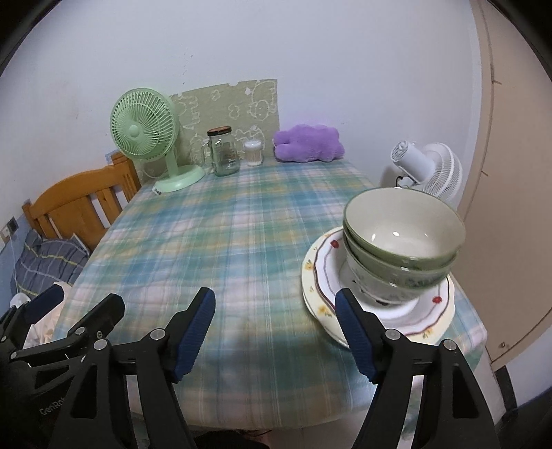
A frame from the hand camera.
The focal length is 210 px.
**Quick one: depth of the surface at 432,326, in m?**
0.157 m

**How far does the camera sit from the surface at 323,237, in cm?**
29.2 cm

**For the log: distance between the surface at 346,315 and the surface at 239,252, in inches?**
10.4 in

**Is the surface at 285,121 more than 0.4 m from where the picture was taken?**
Yes

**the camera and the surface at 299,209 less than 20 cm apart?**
No

